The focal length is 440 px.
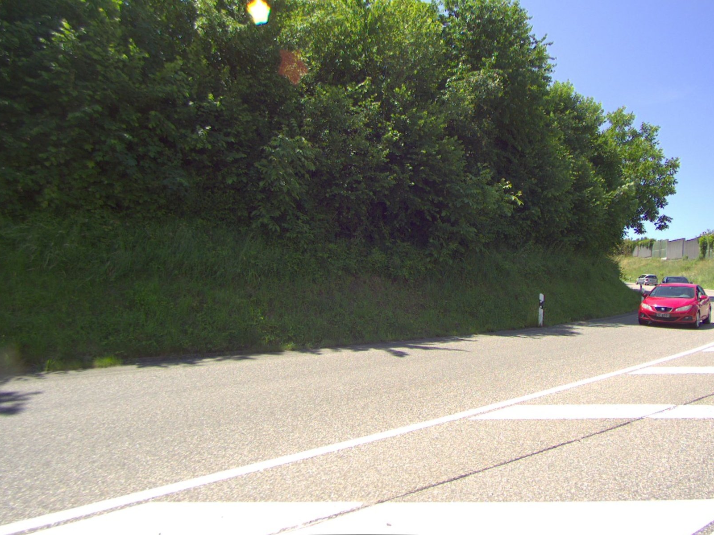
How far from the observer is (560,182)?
20072 mm

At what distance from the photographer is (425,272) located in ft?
46.0

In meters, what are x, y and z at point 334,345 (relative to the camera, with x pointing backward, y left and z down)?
(-8.96, 0.46, 1.52)

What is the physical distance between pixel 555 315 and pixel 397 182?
7319 mm

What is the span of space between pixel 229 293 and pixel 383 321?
3.82 metres

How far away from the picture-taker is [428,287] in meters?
13.6

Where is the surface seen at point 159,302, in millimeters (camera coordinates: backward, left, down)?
(-8729, 3885, 661)

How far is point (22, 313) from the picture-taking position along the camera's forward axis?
7377 mm

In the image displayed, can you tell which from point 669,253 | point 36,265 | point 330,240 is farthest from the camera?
point 669,253

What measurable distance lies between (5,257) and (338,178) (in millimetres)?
7776

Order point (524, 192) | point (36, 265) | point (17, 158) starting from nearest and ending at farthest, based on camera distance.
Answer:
point (36, 265) → point (17, 158) → point (524, 192)

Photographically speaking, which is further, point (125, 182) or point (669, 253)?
point (669, 253)

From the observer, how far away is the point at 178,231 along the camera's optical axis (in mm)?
10309

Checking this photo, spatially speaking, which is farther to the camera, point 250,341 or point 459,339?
point 459,339

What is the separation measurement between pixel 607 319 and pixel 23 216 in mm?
17094

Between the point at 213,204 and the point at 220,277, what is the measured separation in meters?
2.75

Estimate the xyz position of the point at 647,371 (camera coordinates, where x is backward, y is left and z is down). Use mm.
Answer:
(-6782, -4552, 1564)

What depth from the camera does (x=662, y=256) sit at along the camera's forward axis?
249 ft

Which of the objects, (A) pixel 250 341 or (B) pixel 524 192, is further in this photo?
(B) pixel 524 192

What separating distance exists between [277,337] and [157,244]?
3.43 m

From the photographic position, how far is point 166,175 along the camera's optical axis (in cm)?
996

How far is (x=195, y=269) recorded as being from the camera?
9743 mm

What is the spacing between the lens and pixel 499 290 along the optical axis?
51.2 feet
